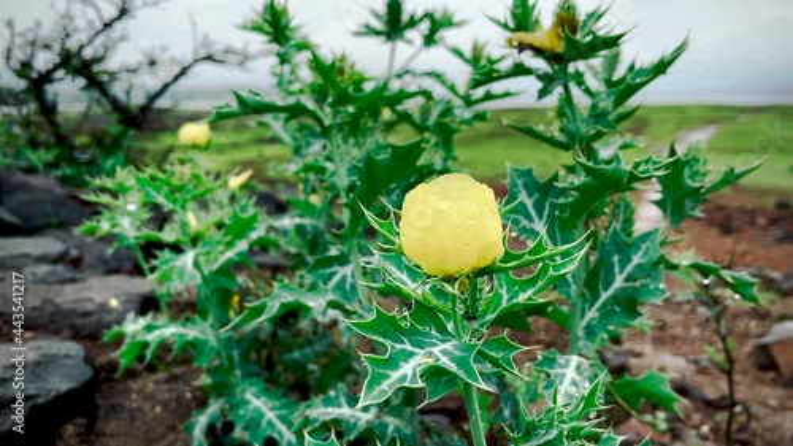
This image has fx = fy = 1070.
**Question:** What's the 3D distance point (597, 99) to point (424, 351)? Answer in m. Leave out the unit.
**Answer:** 0.246

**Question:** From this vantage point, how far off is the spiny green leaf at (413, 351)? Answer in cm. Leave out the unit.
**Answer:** 47.4

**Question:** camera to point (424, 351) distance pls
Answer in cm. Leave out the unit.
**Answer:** 47.3

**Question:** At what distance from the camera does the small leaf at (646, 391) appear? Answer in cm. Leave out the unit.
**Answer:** 65.5

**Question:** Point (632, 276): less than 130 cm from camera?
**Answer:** yes

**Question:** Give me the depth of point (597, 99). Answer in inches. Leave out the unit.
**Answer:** 25.6

